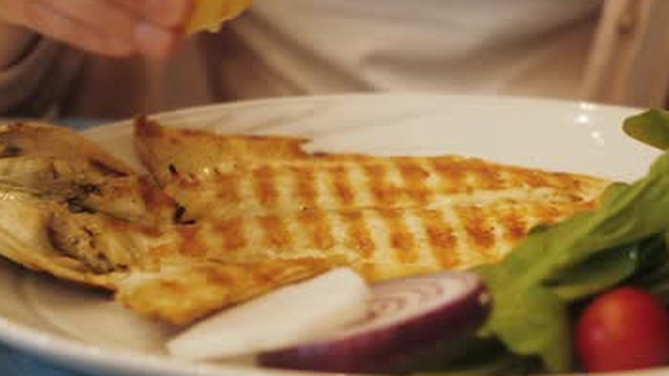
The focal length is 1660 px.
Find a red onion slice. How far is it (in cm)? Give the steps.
Pixel: (396, 327)
Edges: (262, 365), (488, 294)
Size in the image = √((488 - 262)² + (365 - 294)²) = 237 px
Physical size ≈ 6.3 cm
Distance = focal length · physical size / size in the image = 1660 · 6.3 / 237 = 44.1 cm
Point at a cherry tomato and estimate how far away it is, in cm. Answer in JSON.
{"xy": [624, 331], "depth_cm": 44.0}
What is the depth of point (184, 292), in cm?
48.3
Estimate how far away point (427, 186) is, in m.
0.60
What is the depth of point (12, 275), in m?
0.51
